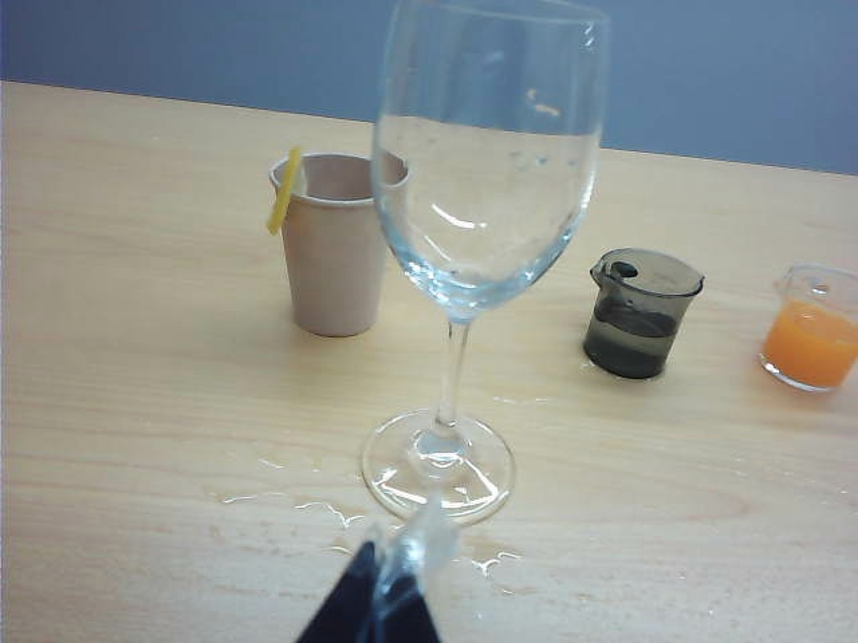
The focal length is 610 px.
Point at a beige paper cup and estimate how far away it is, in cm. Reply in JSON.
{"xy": [335, 247], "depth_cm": 33.1}
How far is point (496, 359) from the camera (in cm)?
37.1
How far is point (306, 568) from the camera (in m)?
0.240
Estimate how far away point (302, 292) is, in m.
0.357
